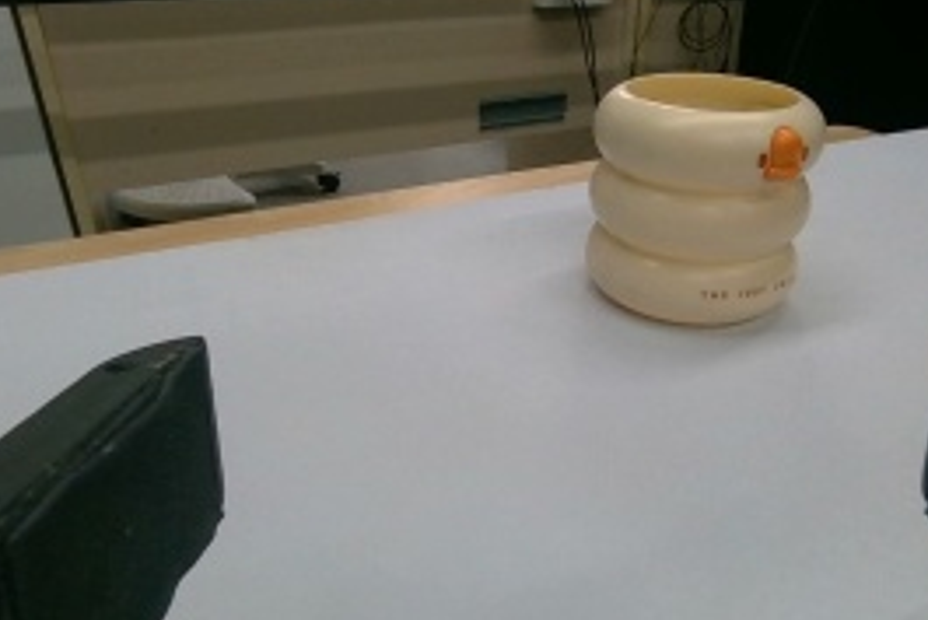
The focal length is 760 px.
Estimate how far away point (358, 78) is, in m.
1.47
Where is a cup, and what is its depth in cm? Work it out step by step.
Pixel: (702, 194)
Edge pixels: (589, 192), (806, 205)
Span in pixels = sqrt((806 - 589)^2 + (205 - 192)^2) = 217 px
Actual span ≈ 9.5 cm
Depth = focal length * actual span / span in pixels = 760 * 9.5 / 217 = 33.3 cm
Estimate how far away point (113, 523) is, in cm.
6.9
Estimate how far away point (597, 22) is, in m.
1.63
